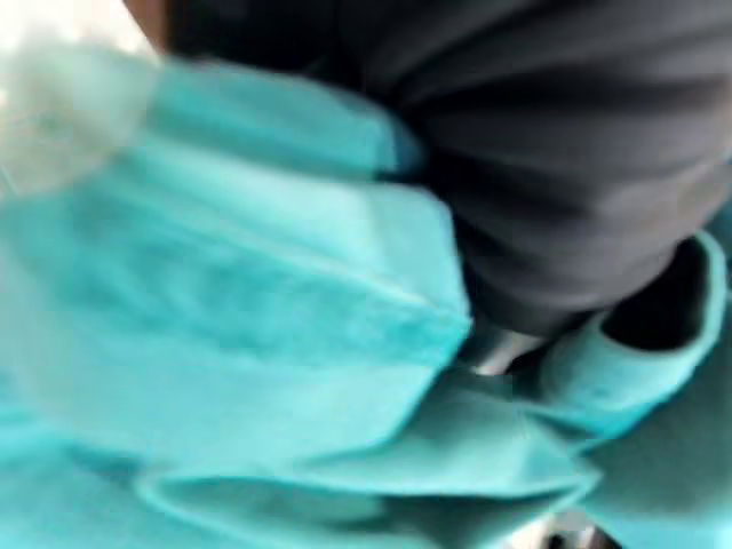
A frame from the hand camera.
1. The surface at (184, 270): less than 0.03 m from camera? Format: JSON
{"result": false}
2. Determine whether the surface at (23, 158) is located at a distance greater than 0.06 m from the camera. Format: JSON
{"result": true}
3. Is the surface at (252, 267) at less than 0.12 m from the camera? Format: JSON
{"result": true}
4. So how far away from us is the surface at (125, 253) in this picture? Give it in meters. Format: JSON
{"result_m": 0.062}
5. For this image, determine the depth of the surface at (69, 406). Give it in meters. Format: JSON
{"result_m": 0.070}
